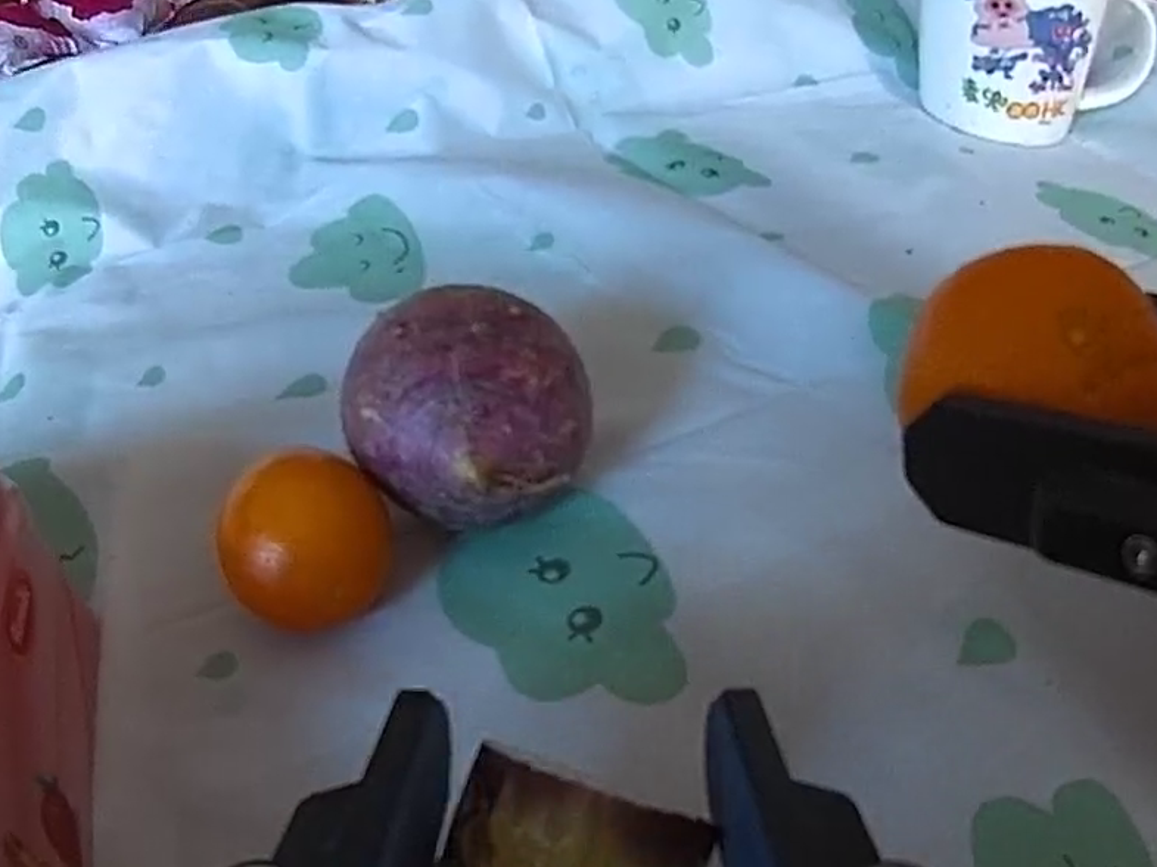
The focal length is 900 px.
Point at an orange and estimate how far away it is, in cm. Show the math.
Location: (302, 528)
Opposite edges: (302, 448), (302, 631)
Size in pixels = 631 − 448 = 183 px
Real size ≈ 3.4 cm
Depth = focal length × real size / size in pixels = 900 × 3.4 / 183 = 16.7 cm
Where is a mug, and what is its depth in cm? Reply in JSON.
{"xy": [1030, 22], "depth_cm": 30.2}
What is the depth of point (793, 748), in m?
0.150
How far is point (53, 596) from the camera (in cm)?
15.4
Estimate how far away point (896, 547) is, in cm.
18.2
